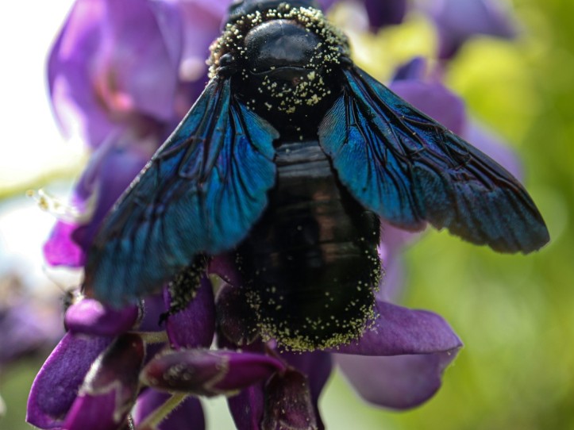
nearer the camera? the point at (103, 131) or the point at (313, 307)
The point at (313, 307)
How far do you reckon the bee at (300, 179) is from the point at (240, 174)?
0.004 m
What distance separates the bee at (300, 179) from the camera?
0.095 m
